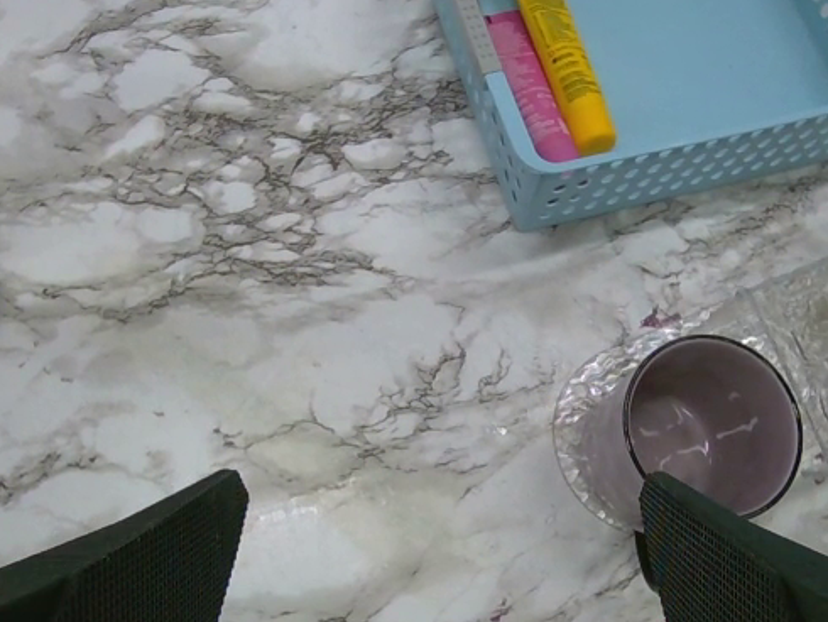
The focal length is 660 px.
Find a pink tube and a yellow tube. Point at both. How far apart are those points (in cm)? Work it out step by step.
Pink tube: pixel (551, 134), depth ≈ 40.6 cm
Yellow tube: pixel (592, 124), depth ≈ 41.2 cm
Difference across the image ≈ 2.8 cm
Depth difference = 41.2 - 40.6 = 0.6 cm
Total distance = √(difference across the image² + depth difference²) = √(2.8² + 0.6²) = 2.9 cm
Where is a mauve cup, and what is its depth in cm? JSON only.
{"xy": [705, 413], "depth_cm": 37.4}
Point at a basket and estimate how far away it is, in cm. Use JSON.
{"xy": [730, 87], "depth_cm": 46.6}
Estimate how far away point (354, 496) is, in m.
0.37
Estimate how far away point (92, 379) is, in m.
0.37
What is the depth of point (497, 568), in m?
0.37
